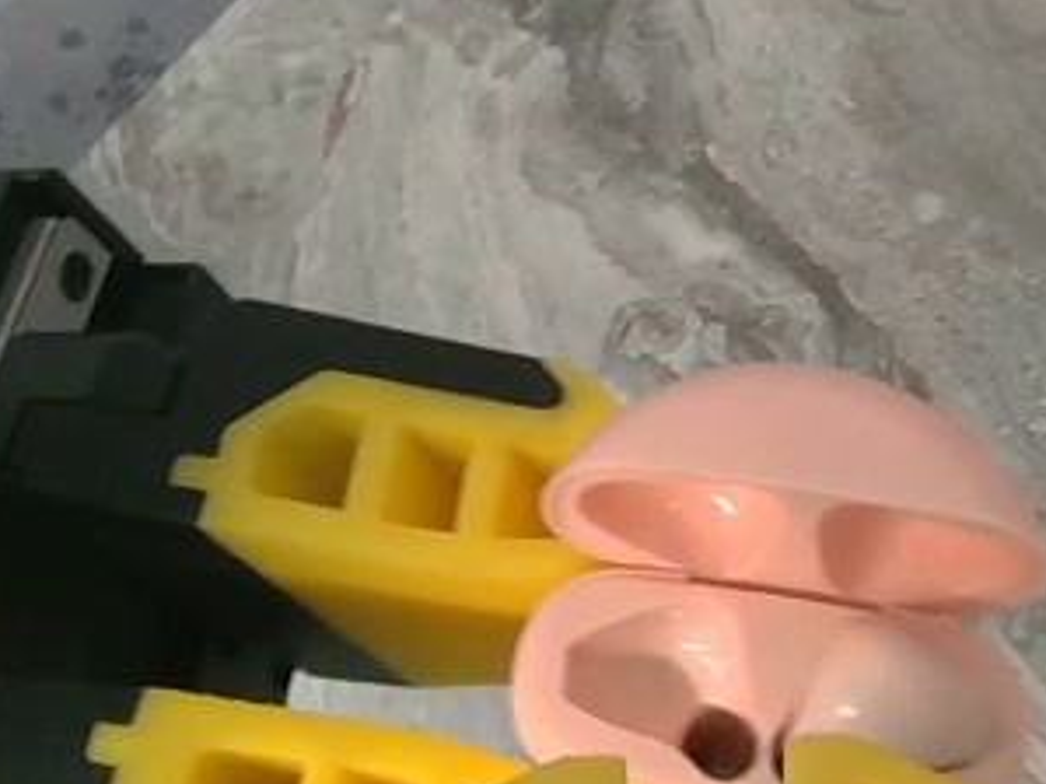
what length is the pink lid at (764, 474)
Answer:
4.0 centimetres
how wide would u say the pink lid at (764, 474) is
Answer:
2.1 centimetres
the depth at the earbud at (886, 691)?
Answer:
12.0 centimetres
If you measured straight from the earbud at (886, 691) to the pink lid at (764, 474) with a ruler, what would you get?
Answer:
2.2 centimetres
